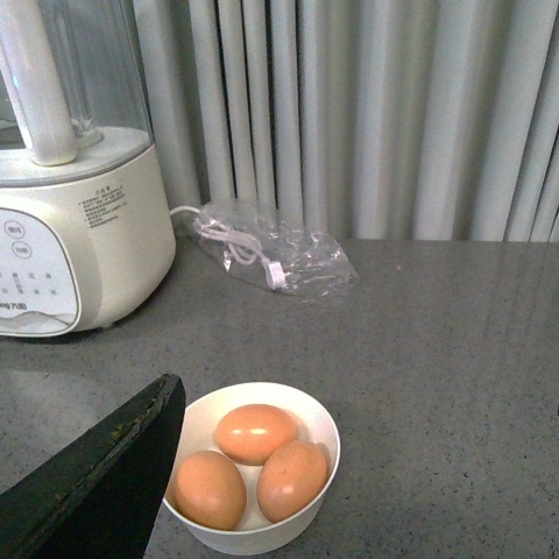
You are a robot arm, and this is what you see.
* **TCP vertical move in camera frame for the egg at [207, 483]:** down
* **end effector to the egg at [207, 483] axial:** 108 millimeters
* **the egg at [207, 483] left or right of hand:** left
